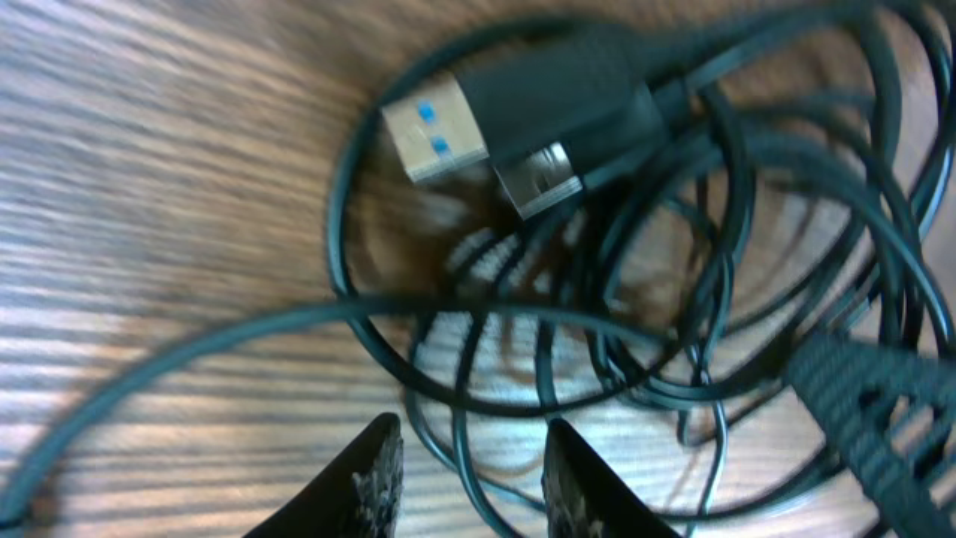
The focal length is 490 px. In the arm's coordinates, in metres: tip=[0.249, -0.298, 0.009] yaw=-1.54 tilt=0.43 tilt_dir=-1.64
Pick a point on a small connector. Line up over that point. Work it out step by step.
Small connector: pixel (429, 120)
Going straight down, the gripper lands at: (441, 384)
Offset right in the image ≈ -0.001 m
Offset up in the image ≈ 0.058 m
Image right, in the arm's axes = (cos(yaw), sin(yaw)) = (cos(-1.54), sin(-1.54)) = (0.031, -1.000)
Image up, in the arm's axes = (-sin(yaw), cos(yaw)) = (1.000, 0.031)
Move = offset right × image right + offset up × image up = -0.001 × (0.031, -1.000) + 0.058 × (1.000, 0.031) = (0.058, 0.003) m
New position = tip + move = (0.249, -0.298) + (0.058, 0.003) = (0.307, -0.295) m
Length of the move = √(0.058² + 0.003²) = 0.058 m
Lined up already (within 0.02 m)? 0.058 ≥ 0.02, so no
